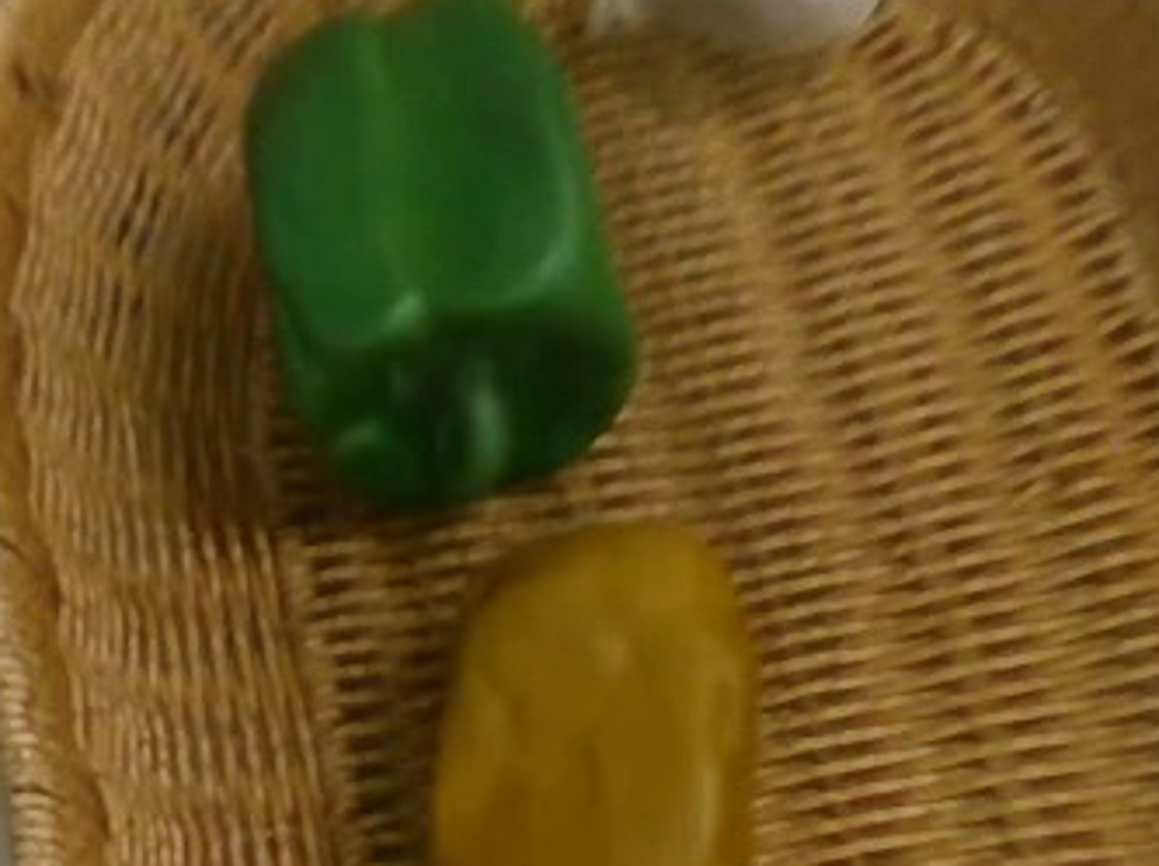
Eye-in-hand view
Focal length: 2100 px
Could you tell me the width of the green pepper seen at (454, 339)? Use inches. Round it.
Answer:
2in
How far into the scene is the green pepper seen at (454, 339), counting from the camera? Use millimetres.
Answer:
372mm
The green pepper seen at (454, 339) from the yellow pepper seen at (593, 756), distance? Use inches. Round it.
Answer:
3in
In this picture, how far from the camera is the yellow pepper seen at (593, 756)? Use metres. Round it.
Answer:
0.35m
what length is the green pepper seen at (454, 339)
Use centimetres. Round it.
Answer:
9cm
